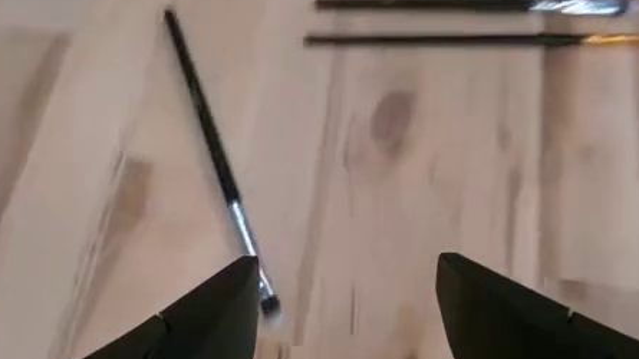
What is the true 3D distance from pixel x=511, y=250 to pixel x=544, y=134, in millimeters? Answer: around 57 millimeters
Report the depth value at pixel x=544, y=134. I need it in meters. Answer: around 0.208 meters
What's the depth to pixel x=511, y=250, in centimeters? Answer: around 19.0 centimeters
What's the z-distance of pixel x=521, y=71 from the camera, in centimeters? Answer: around 21.9 centimeters
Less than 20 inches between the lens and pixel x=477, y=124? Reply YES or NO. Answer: YES
